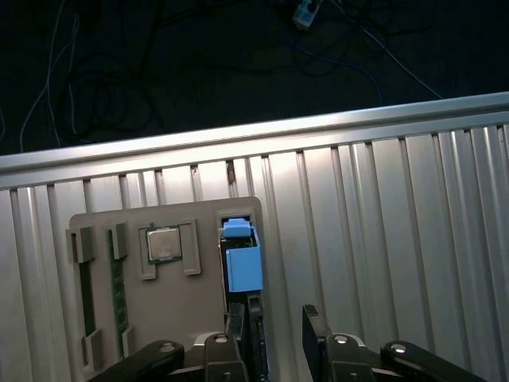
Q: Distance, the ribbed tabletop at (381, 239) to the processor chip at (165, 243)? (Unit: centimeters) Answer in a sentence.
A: I'd say 24.0 cm.
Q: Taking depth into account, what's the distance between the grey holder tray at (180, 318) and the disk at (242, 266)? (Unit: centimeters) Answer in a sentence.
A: That's roughly 18.8 cm.
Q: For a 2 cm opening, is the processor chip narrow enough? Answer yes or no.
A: no
